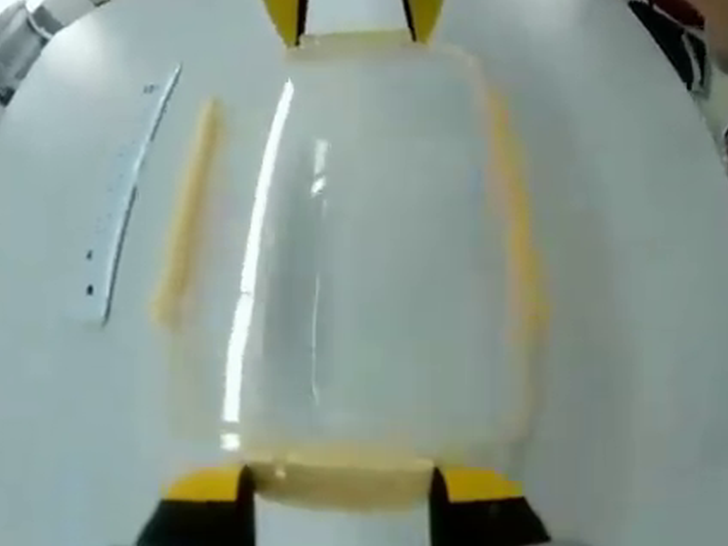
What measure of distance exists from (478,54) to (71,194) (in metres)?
0.44

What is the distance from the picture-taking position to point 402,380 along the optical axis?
20.2 centimetres

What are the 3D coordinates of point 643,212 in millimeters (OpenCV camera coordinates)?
(210, -50, 210)

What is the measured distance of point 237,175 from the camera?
261 millimetres

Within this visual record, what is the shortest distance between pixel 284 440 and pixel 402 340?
0.09 metres

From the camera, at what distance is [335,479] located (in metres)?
0.10

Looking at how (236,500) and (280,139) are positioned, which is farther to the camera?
(280,139)

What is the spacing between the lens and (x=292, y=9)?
0.15 m

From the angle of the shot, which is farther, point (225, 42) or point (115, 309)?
point (225, 42)

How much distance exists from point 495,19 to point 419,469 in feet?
1.28

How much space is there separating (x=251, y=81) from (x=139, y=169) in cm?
13.3

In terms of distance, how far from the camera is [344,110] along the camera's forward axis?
266 mm

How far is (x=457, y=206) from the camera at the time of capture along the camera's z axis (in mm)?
229

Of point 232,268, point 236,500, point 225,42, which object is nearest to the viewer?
point 236,500

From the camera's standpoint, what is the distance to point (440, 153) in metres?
0.24

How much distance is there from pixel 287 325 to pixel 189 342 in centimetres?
7.4

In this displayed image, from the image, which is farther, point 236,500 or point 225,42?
point 225,42

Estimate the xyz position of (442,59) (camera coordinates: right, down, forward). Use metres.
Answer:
(0.071, -0.187, 0.272)

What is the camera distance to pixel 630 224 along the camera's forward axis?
20.9cm

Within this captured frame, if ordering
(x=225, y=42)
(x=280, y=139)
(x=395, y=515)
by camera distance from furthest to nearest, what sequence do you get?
(x=225, y=42)
(x=280, y=139)
(x=395, y=515)

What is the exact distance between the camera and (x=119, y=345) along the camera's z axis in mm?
233

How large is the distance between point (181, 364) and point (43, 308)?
0.667 feet

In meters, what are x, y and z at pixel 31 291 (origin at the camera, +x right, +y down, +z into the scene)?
(-0.359, 0.010, 0.269)
